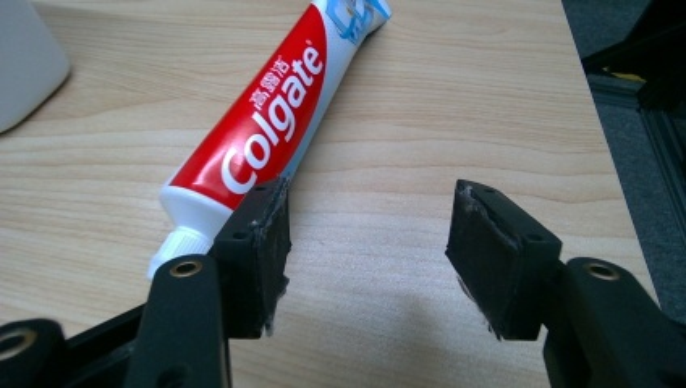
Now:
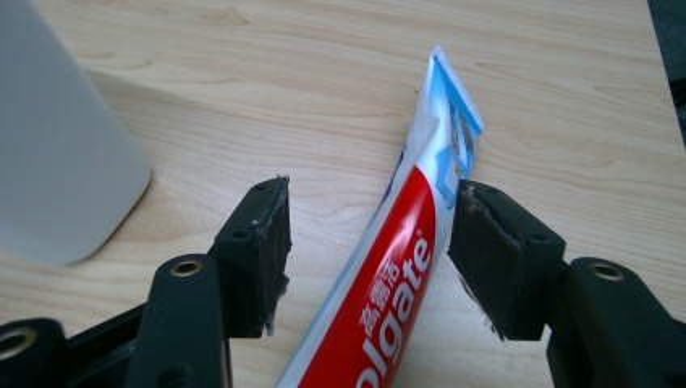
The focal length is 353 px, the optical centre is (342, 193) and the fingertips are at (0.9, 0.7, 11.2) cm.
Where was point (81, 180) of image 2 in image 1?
out of view
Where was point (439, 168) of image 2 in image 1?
[329, 2]
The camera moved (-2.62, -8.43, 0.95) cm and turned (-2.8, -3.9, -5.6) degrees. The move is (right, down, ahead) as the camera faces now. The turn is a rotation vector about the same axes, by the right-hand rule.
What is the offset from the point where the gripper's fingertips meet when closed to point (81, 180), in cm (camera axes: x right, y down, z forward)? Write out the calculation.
Match in image 1: out of view, so can't triangulate
Estimated depth ~ 14.7 cm
Right of the camera = (x - centre x) * depth / focal length = (81 - 342) * 14.7 / 353 = -10.9 cm
Down from the camera = (y - centre y) * depth / focal length = (180 - 193) * 14.7 / 353 = -0.5 cm
From the fingertips = (right, down, depth) - fingertips = (-10.9, -0.5, 14.7) - (0.9, 0.7, 11.2) = (-11.8, -1.2, 3.5) cm
Between the fingers? no
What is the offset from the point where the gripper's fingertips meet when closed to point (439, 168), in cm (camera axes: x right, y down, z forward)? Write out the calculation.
Match in image 1: (329, 2)
Lens distortion: small
Without the rotation = (329, 2) rotated by (2.8, 3.9, 5.6) degrees = (373, -20)
Shift in y = -20 - 168 = -188 px
Pixels from centre = -20 - 193 = -213 px
Depth = (focal length * move down - pixels from centre * move ahead) / shift = (353 * (-8.43) - (-213) * 0.95) / (-188) = (-2975.79 - (-202.35)) / (-188) = -2773.44 / (-188) = 14.8 cm
Right of the camera = (x - centre x) * depth / focal length = (439 - 342) * 14.8 / 353 = 4.1 cm
Down from the camera = (y - centre y) * depth / focal length = (168 - 193) * 14.8 / 353 = -1.0 cm
From the fingertips = (right, down, depth) - fingertips = (4.1, -1.0, 14.8) - (0.9, 0.7, 11.2) = (3.2, -1.7, 3.6) cm
Between the fingers? no
